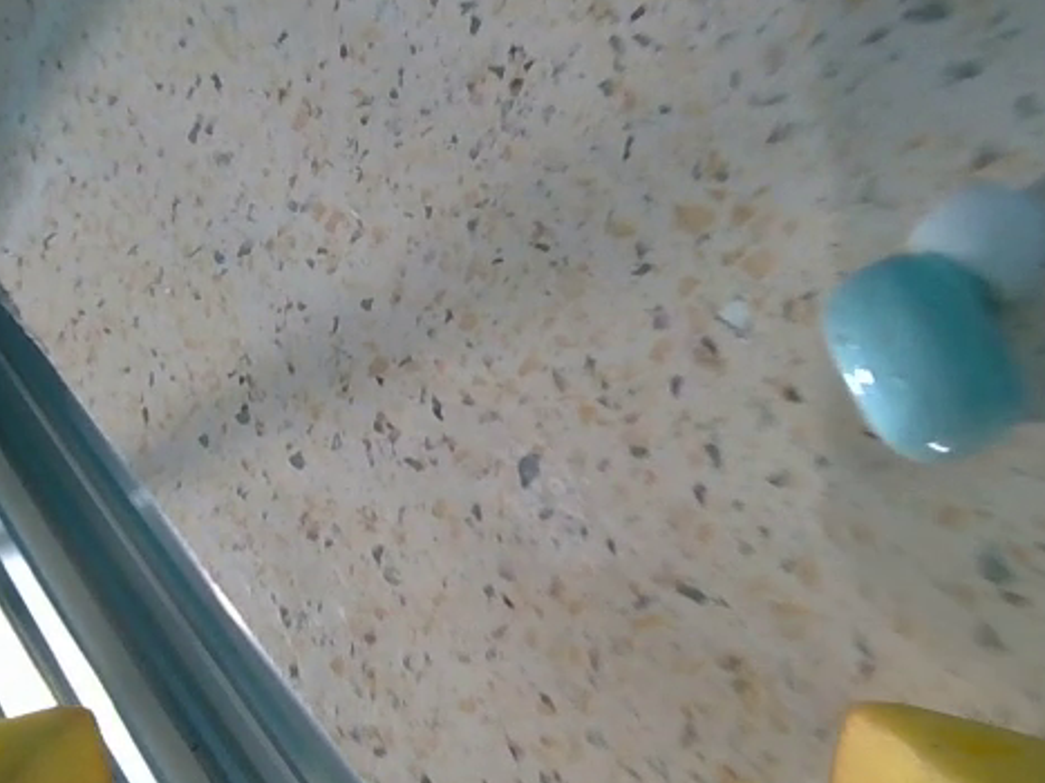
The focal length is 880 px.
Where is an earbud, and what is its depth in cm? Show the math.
Pixel: (916, 341)
Edges: (905, 254), (1025, 404)
Apparent size = sqrt((1025 - 905)^2 + (404 - 254)^2) = 192 px
Actual size: about 1.8 cm
Distance from the camera = focal length * actual size / apparent size = 880 * 1.8 / 192 = 8.2 cm
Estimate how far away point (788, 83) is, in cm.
10.3
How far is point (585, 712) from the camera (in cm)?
12.0
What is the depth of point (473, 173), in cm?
13.1
